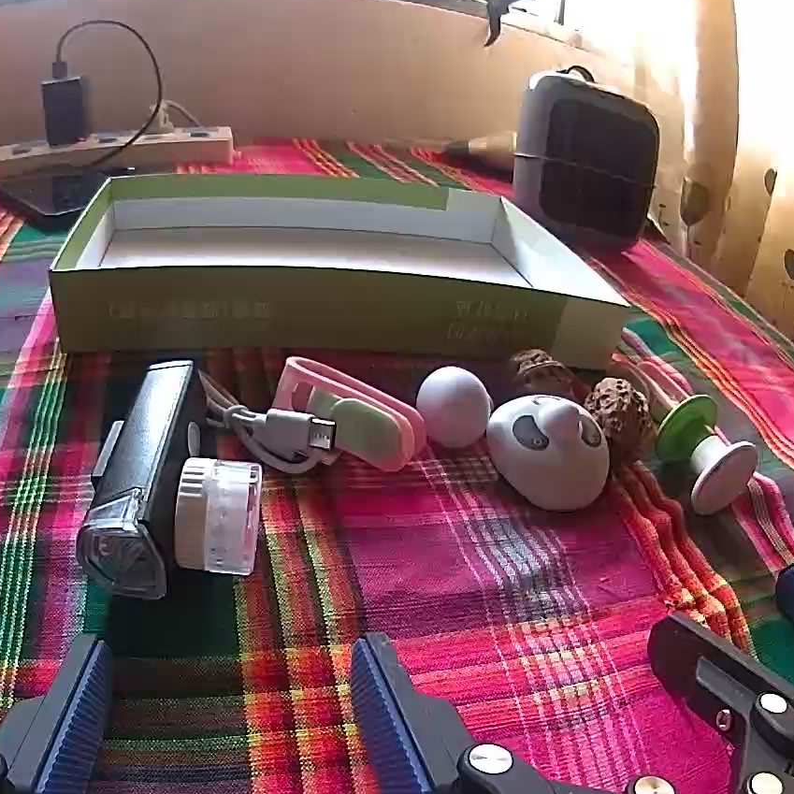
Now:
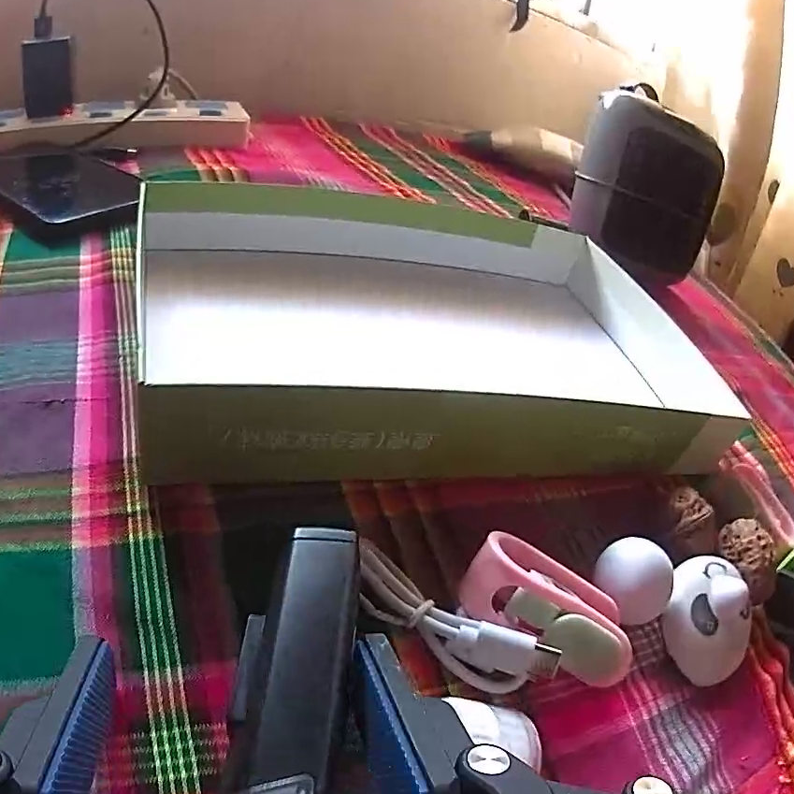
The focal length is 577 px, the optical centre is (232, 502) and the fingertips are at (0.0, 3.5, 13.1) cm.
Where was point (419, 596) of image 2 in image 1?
[233, 401]
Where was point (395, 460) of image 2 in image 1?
[257, 329]
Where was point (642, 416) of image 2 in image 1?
[498, 294]
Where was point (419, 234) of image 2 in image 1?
[346, 204]
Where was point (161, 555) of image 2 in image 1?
[63, 389]
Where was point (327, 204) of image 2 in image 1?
[256, 186]
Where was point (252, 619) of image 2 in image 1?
[117, 422]
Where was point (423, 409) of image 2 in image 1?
[279, 282]
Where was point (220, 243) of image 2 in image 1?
[173, 222]
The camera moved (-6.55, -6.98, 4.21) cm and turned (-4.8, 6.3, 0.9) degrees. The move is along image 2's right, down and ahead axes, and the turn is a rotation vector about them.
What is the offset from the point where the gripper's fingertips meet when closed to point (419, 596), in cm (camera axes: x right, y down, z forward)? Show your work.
Match in image 1: (233, 401)
Lens distortion: small
Corrected for the turn = (233, 401) rotated by (4.8, -6.3, -0.9) degrees = (167, 350)
Parallax in x = 167 - 419 = -252 px
Pixels from centre = 167 - 232 = -65 px
Depth = (focal length * move right - pixels from centre * move ahead) / parallax = (577 * (-6.55) - (-65) * 4.21) / (-252) = (-3779.35 - (-273.65)) / (-252) = -3505.7 / (-252) = 13.9 cm
Right of the camera: about 4.7 cm
Down from the camera: about 2.4 cm
From the fingertips = (right, down, depth) - fingertips = (4.7, 2.4, 13.9) - (0.0, 3.5, 13.1) = (4.7, -1.1, 0.8) cm
Between the fingers? maybe
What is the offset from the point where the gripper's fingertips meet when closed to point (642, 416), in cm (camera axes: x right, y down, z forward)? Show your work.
Match in image 1: (498, 294)
Lens distortion: too large to triangulate
Estimated depth: about 15.6 cm
Right of the camera: about 13.7 cm
Down from the camera: about -2.9 cm
From the fingertips = (right, down, depth) - fingertips = (13.7, -2.9, 15.6) - (0.0, 3.5, 13.1) = (13.7, -6.4, 2.5) cm
Between the fingers? no
